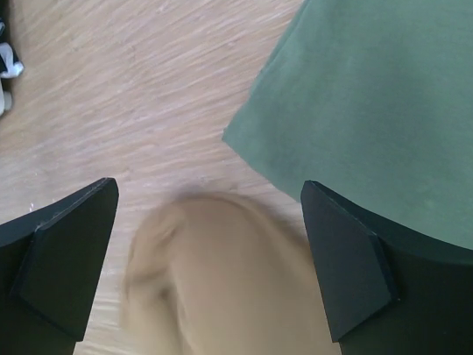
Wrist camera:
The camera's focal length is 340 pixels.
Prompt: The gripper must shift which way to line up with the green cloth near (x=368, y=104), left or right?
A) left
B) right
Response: B

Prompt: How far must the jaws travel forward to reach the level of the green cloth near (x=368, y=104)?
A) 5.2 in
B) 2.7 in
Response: B

